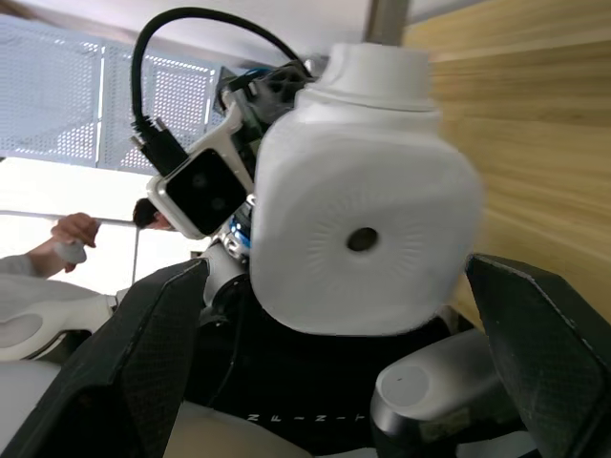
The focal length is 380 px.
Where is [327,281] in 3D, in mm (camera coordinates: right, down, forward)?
(6, 14, 101)

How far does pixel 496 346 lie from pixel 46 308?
36.0 centimetres

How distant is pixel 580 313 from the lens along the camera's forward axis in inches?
2.55

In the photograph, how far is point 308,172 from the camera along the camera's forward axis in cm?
8.1

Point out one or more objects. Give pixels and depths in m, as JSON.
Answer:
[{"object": "heater", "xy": [362, 239], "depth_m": 0.095}]

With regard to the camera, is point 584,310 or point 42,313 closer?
point 584,310

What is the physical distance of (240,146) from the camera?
21.4 centimetres

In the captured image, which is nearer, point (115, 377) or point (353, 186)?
point (115, 377)

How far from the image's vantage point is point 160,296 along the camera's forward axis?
7.3 cm

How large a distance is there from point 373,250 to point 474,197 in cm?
2.8

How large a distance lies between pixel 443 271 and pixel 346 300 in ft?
0.092

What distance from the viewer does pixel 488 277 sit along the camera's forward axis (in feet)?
0.287

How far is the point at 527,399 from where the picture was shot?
0.244ft

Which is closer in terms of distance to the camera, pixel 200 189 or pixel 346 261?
pixel 346 261

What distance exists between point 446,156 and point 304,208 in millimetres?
35

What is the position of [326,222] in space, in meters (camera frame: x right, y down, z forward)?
(0.005, -0.002, 0.089)

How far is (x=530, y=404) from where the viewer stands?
0.073m

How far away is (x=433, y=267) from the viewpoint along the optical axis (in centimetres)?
10.1
